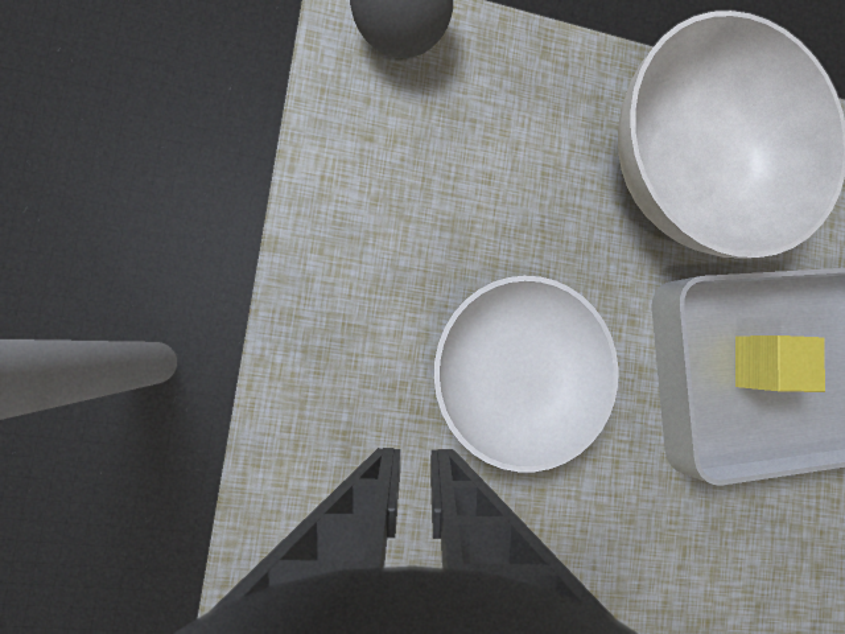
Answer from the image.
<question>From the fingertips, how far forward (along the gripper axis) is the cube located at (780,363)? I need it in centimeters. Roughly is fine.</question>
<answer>Approx. 15 centimeters</answer>
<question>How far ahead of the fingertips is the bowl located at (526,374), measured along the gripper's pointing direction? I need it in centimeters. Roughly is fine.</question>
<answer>Approx. 16 centimeters</answer>
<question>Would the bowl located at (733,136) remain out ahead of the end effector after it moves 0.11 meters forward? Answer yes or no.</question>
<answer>Yes</answer>
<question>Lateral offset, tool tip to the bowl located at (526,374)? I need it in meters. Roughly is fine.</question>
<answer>Right 0.06 meters</answer>
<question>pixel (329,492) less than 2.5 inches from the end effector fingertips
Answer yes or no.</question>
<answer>No</answer>
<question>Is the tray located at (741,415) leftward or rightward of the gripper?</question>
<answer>Right</answer>
